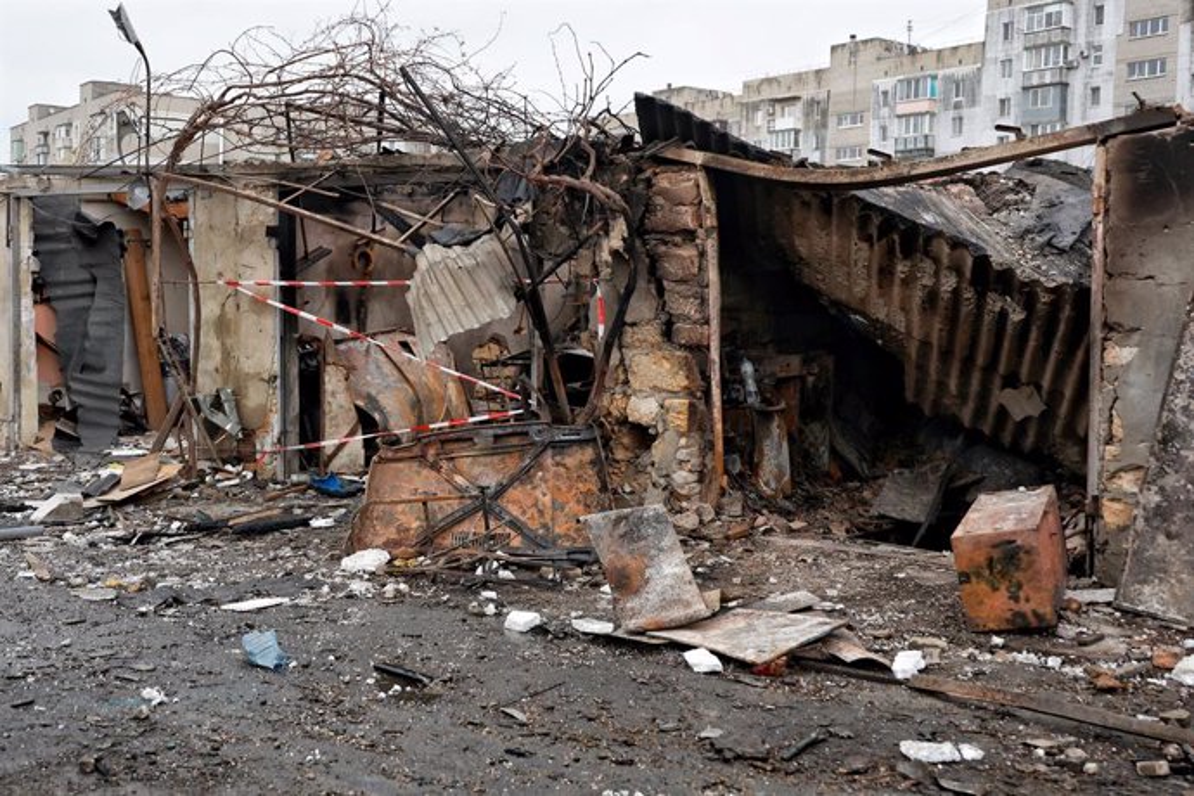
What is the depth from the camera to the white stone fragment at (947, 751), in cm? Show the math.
Opposite edges: (899, 751), (985, 753)
Physical span across the line of sight ≈ 32.2 cm
Apparent span = √((985 - 899)² + (753 - 751)²) = 86 px
Focal length ≈ 1160 px
Distance = focal length · physical span / apparent span = 1160 · 32.2 / 86 = 434.3 cm
